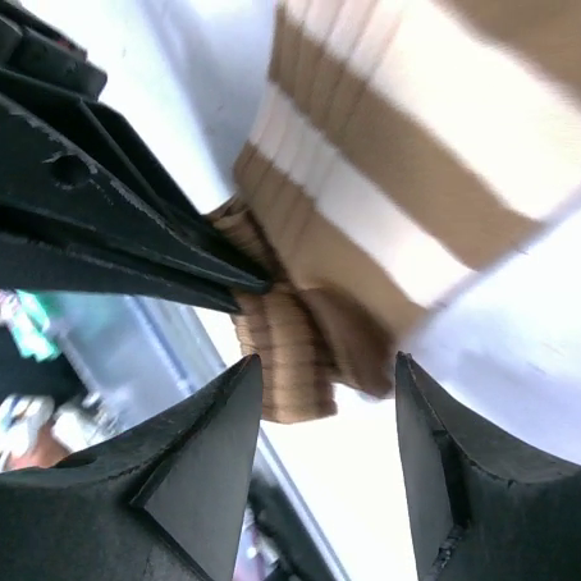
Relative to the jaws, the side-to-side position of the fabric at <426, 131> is 2.4 centimetres to the right.
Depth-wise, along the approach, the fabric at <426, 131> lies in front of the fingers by 2.3 centimetres.
